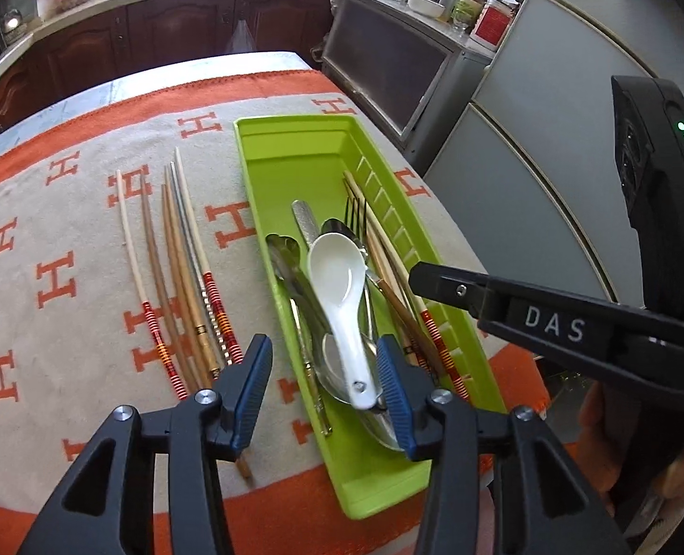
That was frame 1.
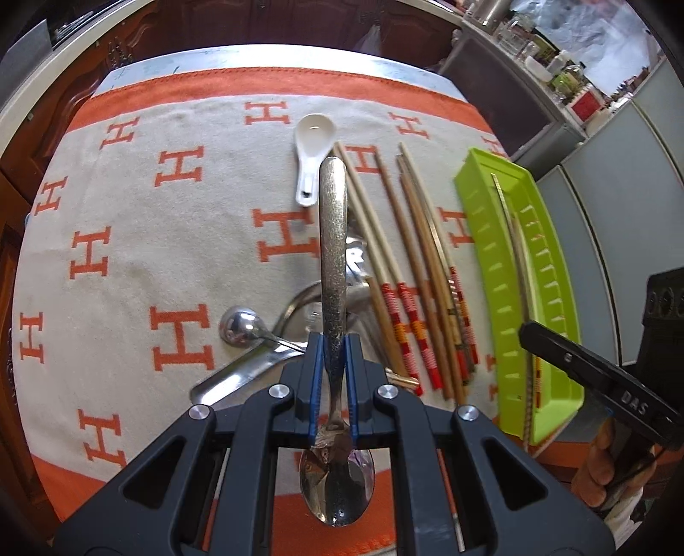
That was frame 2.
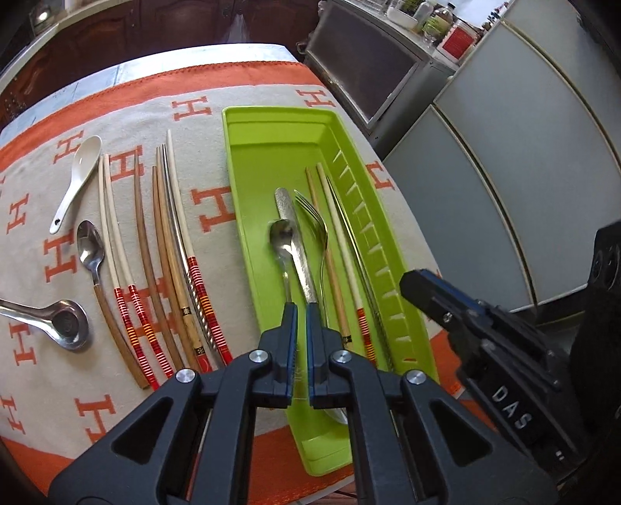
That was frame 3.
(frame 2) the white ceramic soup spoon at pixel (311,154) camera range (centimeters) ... 22
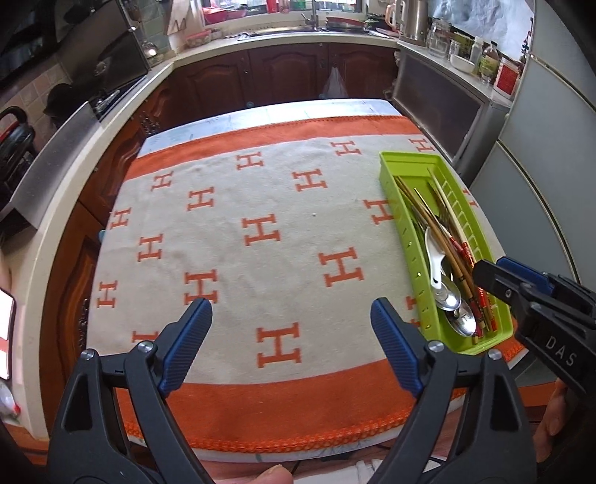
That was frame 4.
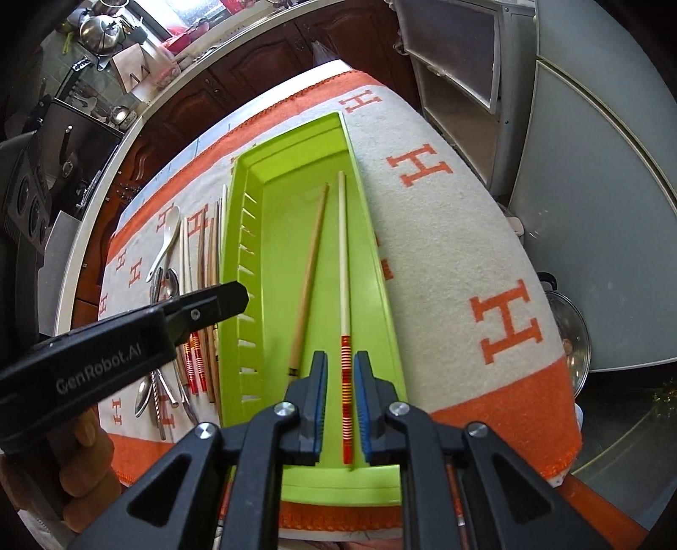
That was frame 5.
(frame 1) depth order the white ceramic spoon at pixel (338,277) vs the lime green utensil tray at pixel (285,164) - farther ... lime green utensil tray
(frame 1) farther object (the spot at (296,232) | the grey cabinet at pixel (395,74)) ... grey cabinet at pixel (395,74)
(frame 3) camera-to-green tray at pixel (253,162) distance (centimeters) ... 22
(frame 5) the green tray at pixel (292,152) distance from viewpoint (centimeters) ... 23
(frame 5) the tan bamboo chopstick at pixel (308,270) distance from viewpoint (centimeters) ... 20
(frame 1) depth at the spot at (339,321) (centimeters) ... 18
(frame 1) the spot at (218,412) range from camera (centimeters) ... 7
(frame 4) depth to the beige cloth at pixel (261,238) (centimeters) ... 30
